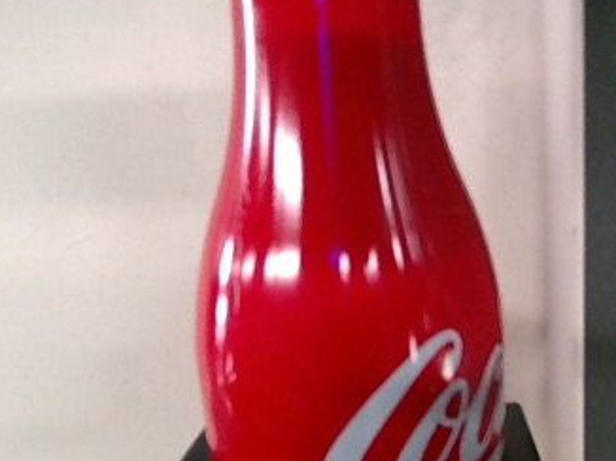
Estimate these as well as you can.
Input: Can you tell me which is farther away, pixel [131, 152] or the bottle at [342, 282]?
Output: pixel [131, 152]
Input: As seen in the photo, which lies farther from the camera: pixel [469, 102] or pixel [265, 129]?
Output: pixel [469, 102]
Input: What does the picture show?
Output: A close-up of a shiny red Coca-Cola bottle with white lettering against a pale surface, with dark parts at the bottom edge.
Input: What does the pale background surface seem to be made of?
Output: Smooth metal or plastic
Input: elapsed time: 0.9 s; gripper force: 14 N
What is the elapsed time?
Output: 0.9 s
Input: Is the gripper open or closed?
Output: Can't tell; only dark tips show
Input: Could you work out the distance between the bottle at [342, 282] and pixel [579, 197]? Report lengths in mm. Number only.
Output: 102
